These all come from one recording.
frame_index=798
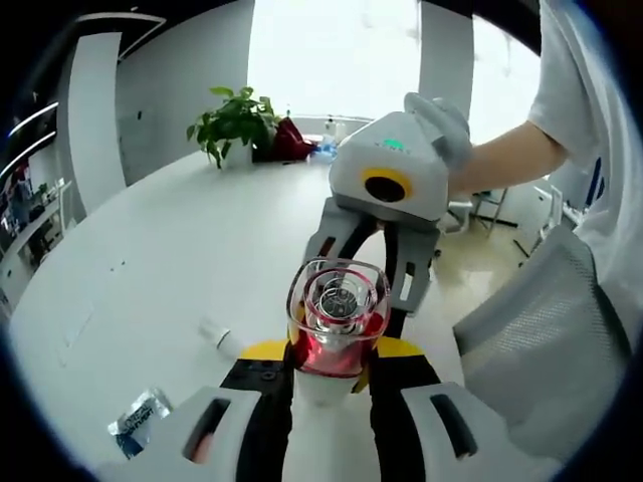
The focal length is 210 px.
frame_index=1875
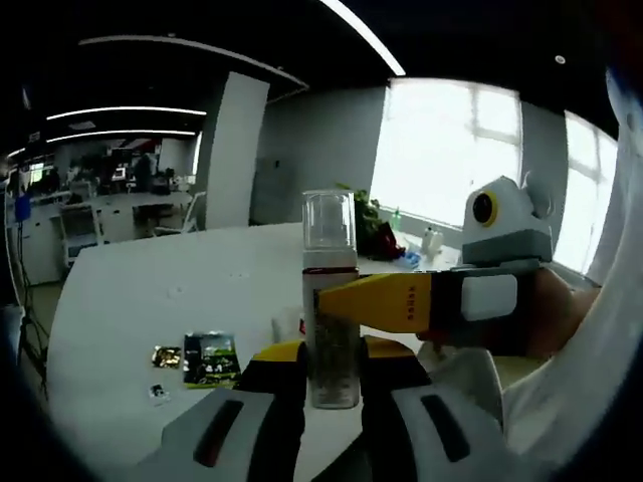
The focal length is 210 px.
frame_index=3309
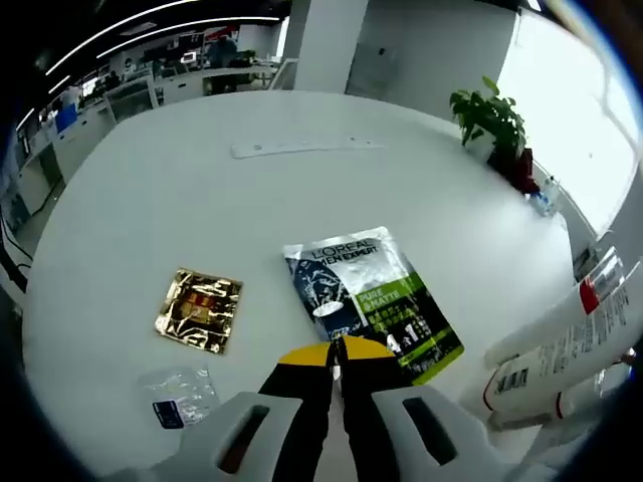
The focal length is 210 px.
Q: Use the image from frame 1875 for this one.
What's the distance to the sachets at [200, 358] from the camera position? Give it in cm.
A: 32.4
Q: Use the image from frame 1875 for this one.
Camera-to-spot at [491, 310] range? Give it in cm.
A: 7.2
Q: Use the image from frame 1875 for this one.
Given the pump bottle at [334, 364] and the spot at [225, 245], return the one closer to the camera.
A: pump bottle at [334, 364]
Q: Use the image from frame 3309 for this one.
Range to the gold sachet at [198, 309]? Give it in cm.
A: 13.9
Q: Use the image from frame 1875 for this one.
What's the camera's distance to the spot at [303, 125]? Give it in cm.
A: 304.5
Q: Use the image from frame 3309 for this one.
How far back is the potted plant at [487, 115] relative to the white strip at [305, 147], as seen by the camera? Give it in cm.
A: 15.9
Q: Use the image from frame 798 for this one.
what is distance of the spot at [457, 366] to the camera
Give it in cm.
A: 18.9
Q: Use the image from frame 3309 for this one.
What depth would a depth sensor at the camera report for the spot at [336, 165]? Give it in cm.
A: 31.6
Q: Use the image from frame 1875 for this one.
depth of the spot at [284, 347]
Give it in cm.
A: 9.7
